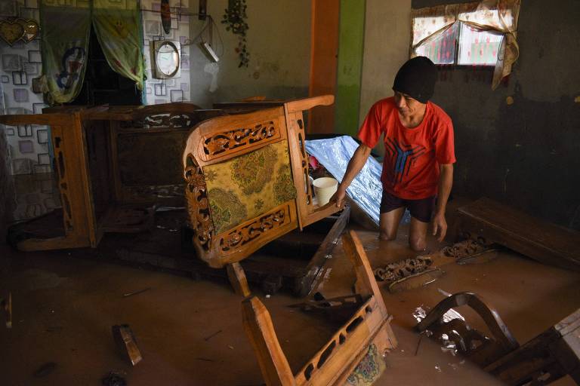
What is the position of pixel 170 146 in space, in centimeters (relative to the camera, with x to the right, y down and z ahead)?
(-113, -44, 418)

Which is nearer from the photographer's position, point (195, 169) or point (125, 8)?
point (195, 169)

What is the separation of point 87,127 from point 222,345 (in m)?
2.36

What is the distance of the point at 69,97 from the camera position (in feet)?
23.6

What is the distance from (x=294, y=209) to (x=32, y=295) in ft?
6.53

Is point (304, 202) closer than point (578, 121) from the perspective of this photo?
Yes

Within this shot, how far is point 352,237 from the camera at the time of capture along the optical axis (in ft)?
7.75

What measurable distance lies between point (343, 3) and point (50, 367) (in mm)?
7344

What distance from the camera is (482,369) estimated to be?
2.40m

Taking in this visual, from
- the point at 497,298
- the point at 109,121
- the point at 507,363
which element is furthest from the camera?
the point at 109,121

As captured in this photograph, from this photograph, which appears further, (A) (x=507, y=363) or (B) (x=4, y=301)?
(B) (x=4, y=301)

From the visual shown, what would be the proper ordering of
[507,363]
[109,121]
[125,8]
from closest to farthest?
[507,363] < [109,121] < [125,8]

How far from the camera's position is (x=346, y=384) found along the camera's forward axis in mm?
2072

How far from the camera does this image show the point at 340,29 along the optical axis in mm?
8039

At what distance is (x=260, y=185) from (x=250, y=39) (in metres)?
6.06

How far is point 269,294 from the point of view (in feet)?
10.4

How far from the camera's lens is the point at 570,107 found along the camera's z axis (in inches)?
183

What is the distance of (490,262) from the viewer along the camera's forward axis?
12.8 ft

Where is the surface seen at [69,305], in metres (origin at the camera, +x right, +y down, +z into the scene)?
(-1.51, 0.77, 3.03)

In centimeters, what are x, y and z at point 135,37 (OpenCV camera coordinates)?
(-257, -259, 737)

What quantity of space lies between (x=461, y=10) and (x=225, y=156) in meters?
4.30

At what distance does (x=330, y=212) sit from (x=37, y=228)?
257 cm

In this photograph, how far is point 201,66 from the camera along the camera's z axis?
823 cm
